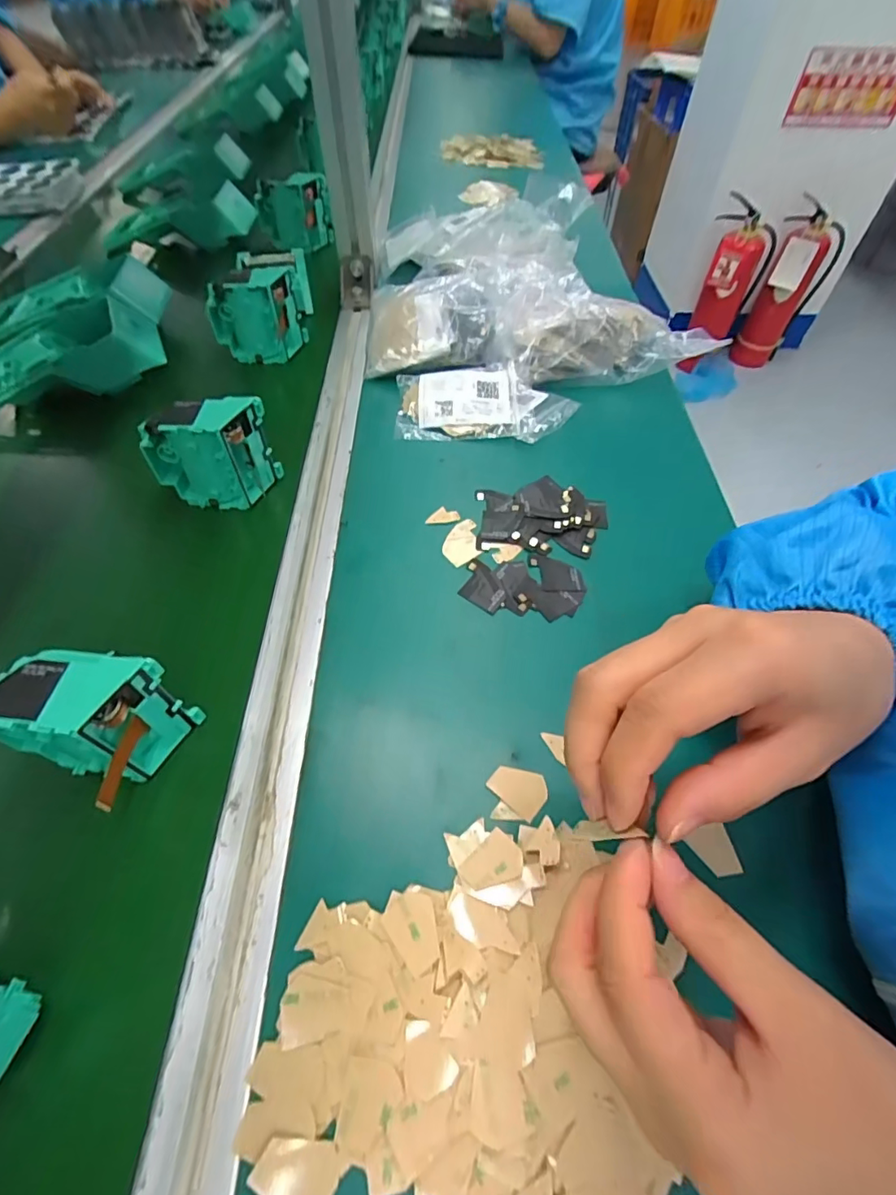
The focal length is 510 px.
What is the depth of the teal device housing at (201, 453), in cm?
37.7
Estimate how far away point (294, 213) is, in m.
0.621
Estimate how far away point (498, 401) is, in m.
0.443
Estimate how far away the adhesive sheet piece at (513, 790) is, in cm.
27.6
